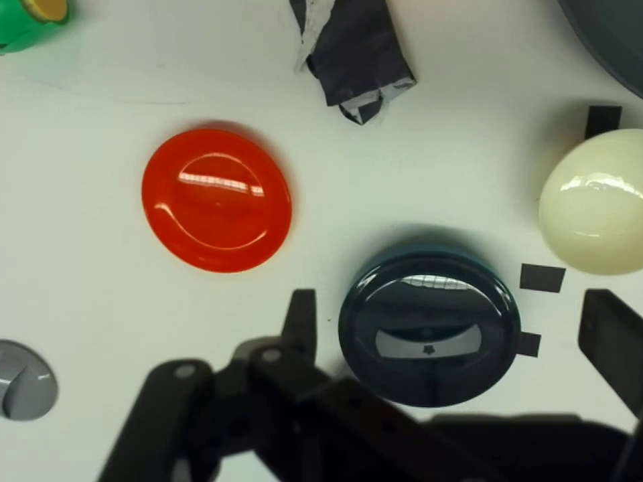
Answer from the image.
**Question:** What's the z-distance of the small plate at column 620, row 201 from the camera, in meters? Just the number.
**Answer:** 0.288

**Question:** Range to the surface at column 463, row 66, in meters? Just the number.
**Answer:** 0.275

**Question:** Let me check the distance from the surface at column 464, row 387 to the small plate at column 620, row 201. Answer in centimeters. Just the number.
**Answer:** 15.2

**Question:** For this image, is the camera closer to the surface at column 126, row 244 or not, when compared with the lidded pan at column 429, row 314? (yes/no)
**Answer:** No.

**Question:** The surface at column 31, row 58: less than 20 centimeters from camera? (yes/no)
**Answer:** No.

